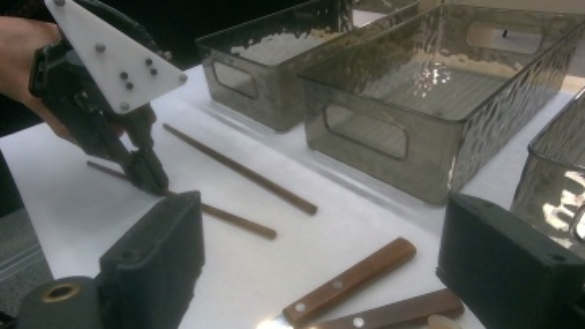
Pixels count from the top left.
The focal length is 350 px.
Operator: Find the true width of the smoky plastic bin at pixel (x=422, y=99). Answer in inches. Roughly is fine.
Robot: about 10 in
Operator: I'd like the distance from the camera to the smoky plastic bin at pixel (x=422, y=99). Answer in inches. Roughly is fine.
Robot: about 16 in
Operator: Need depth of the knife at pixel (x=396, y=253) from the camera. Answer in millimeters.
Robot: about 232 mm
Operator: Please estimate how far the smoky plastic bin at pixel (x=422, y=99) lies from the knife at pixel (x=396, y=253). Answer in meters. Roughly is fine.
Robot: about 0.24 m
